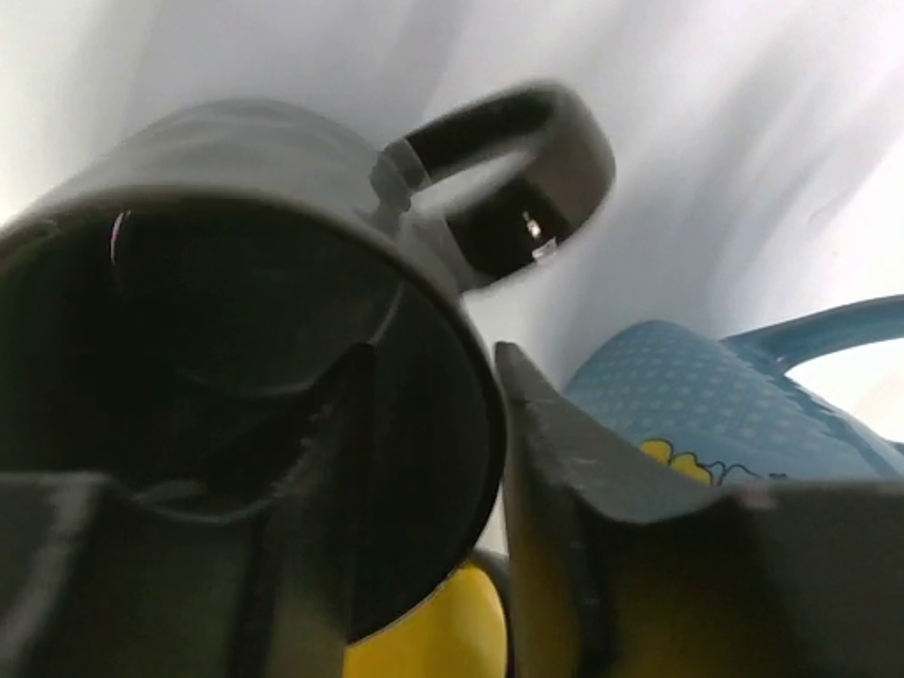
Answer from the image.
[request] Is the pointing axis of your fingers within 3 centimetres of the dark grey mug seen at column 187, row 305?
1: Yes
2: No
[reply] 2: No
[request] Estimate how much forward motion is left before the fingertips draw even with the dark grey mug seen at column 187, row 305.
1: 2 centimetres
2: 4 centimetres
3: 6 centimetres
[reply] 1: 2 centimetres
